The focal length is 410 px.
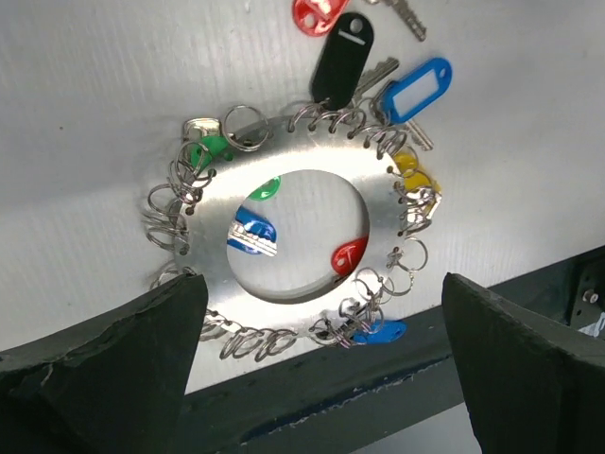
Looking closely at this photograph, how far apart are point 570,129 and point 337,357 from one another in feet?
0.788

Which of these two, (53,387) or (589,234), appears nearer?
(53,387)

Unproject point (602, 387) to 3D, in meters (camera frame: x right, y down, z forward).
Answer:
(0.046, 0.024, 0.059)

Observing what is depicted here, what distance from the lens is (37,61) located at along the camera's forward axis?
0.566 ft

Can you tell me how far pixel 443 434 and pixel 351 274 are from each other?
0.776 ft

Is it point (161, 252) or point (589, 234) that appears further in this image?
point (589, 234)

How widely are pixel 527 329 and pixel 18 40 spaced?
0.673 ft

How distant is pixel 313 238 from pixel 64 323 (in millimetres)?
141

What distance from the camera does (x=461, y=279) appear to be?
0.130m

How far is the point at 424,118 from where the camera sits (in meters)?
0.246

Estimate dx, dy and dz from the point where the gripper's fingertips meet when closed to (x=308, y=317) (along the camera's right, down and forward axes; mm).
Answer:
(-3, 39, 120)

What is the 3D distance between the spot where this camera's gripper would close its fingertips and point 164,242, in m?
0.107

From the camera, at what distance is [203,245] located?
224 mm

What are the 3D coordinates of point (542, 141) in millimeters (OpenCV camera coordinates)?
(173, -62, 286)

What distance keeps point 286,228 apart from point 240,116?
69 mm

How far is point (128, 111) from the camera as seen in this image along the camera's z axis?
19.0 cm

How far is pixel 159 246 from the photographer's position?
0.219 m

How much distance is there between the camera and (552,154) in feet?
0.966

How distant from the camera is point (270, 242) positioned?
237 millimetres

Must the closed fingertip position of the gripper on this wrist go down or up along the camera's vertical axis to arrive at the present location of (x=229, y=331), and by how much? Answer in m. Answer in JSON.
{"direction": "down", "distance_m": 0.044}

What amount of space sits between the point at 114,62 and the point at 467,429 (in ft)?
1.419

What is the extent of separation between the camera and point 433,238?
285 mm

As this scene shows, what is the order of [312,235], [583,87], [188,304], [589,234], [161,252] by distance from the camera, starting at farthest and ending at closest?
[589,234], [583,87], [312,235], [161,252], [188,304]

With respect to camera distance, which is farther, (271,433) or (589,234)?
(589,234)

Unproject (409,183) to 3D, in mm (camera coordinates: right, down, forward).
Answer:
(67, -27, 254)

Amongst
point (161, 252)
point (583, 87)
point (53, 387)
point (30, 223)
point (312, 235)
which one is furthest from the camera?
point (583, 87)

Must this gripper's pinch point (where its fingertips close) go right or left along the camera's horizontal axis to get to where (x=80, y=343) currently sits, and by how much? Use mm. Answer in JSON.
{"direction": "left", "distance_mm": 52}
